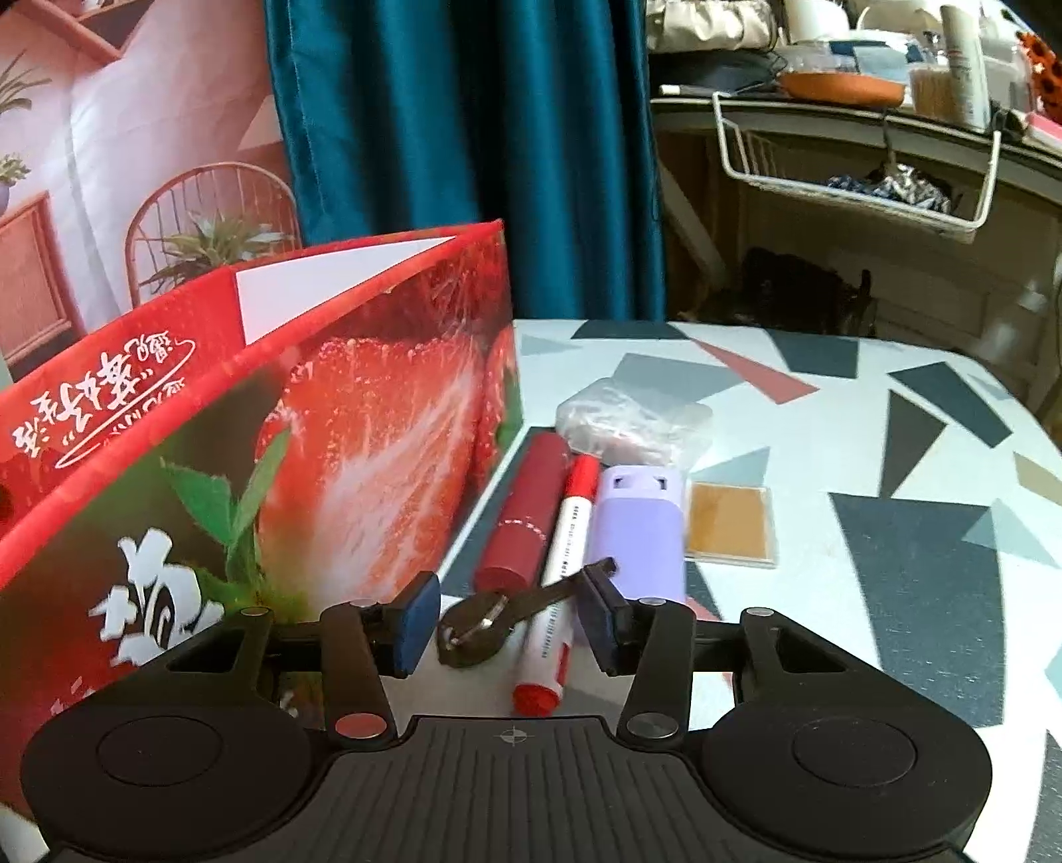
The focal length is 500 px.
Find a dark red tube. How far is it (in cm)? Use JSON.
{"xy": [510, 564], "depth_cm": 19.6}
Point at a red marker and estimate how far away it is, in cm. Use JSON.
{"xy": [543, 663], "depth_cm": 15.8}
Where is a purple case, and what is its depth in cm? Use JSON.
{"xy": [639, 522], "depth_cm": 20.5}
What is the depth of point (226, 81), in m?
0.693
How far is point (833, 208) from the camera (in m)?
0.795
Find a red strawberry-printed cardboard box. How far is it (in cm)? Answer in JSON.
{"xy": [289, 433], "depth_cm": 12.1}
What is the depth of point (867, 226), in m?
0.752
